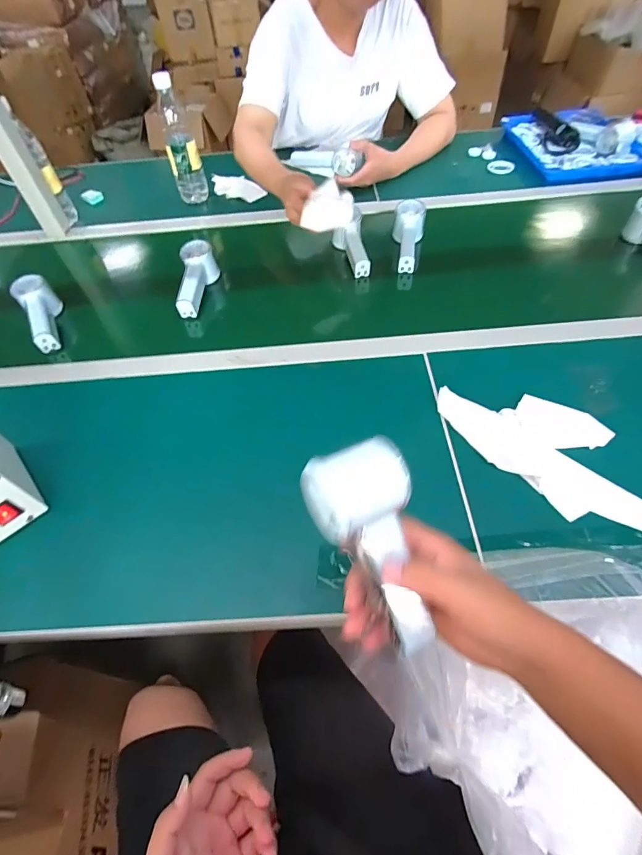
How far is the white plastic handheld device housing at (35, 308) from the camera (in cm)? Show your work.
Opposite edges: (25, 275), (60, 349)
Real size ≈ 13.6 cm
Size in the image = √((60 − 25)² + (349 − 275)²) = 82 px
Focal length ≈ 400 px
Distance from the camera = focal length × real size ÷ size in the image = 400 × 13.6 ÷ 82 = 66.3 cm
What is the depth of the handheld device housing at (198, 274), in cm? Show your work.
Opposite edges: (200, 239), (194, 319)
Real size ≈ 14.0 cm
Size in the image = √((200 − 194)² + (319 − 239)²) = 80 px
Distance from the camera = focal length × real size ÷ size in the image = 400 × 14.0 ÷ 80 = 70.0 cm
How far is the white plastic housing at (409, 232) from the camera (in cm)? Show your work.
Opposite edges: (412, 199), (402, 275)
Real size ≈ 14.3 cm
Size in the image = √((412 − 402)² + (275 − 199)²) = 77 px
Distance from the camera = focal length × real size ÷ size in the image = 400 × 14.3 ÷ 77 = 74.3 cm
